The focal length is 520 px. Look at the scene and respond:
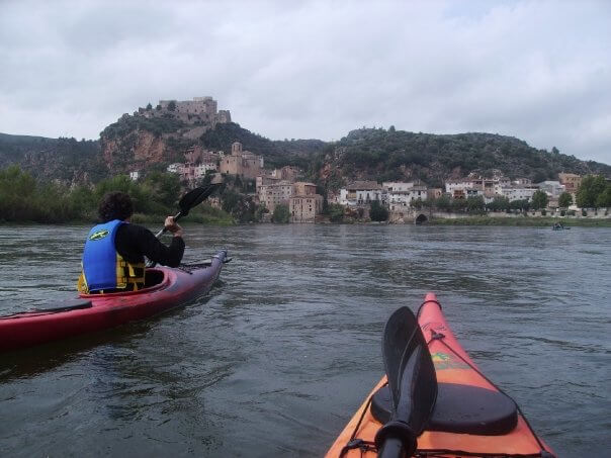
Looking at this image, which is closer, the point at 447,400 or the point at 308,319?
the point at 447,400

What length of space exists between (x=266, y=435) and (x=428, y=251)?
20.1 m

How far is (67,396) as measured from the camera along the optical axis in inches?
165

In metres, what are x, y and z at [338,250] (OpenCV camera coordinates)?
(1.45, 0.94, 22.98)

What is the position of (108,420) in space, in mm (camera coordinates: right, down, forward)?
(-1418, 1378, 3758)

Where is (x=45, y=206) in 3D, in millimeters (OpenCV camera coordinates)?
(-25653, -2192, 51344)

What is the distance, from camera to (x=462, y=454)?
237 cm

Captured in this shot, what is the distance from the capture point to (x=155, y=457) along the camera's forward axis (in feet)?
10.6

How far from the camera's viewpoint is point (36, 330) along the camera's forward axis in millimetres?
5152

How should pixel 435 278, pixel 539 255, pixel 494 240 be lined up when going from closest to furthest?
pixel 435 278 < pixel 539 255 < pixel 494 240

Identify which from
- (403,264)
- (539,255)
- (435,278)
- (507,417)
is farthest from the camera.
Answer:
(539,255)

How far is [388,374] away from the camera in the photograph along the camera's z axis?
96.7 inches

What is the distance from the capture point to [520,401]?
430 cm

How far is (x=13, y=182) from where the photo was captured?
5084 centimetres

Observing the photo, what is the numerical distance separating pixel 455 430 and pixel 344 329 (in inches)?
174

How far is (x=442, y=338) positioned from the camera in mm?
3959

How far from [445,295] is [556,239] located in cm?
3050

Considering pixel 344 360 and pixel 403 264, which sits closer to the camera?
pixel 344 360

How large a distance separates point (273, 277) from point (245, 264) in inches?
131

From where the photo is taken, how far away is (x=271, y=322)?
7250 millimetres

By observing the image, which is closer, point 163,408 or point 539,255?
point 163,408

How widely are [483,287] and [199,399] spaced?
8.37 metres

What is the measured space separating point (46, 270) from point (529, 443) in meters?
12.3
